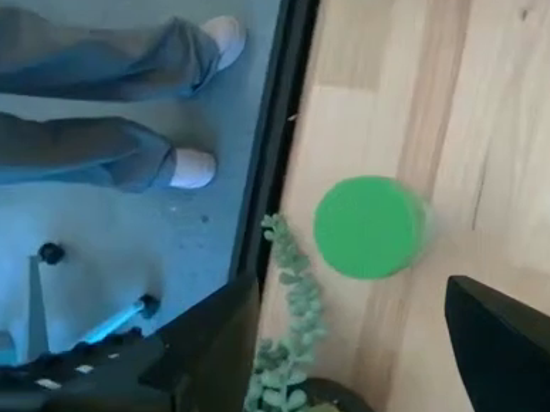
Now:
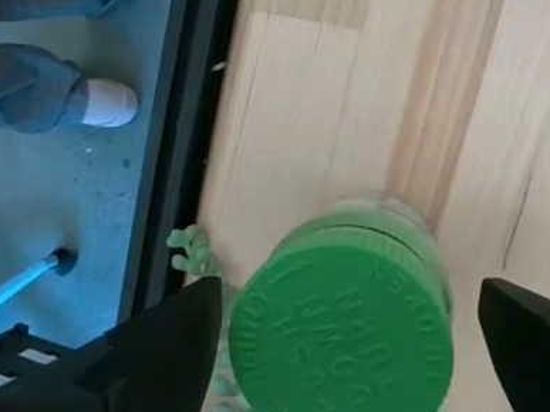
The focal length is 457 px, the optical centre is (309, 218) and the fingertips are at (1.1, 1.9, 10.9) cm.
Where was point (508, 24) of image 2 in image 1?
[462, 84]
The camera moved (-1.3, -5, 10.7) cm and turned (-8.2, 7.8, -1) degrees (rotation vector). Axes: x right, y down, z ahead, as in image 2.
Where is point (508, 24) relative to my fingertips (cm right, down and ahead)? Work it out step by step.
Same point in image 1: (462, 84)
Lens distortion: small
Without the rotation = (462, 84) rotated by (8.2, -7.8, 1) degrees = (404, 18)
Parallax in x = 404 − 508 = -104 px
Pixels from centre = 404 − 309 = 95 px
Depth = (focal length × move right − pixels from centre × move ahead) / parallax = (457 × (-1.3) − 95 × 10.7) / (-104) = (-594.1 − 1016.5) / (-104) = -1610.6 / (-104) = 15.5 cm
Right of the camera = (x − centre x) × depth / focal length = (508 − 309) × 15.5 / 457 = 6.7 cm
Down from the camera = (y − centre y) × depth / focal length = (24 − 218) × 15.5 / 457 = -6.6 cm
From the fingertips = (right, down, depth) − fingertips = (6.7, -6.6, 15.5) − (1.1, 1.9, 10.9) = (5.6, -8.5, 4.6) cm
If I closed now, would that point be between the fingertips? no
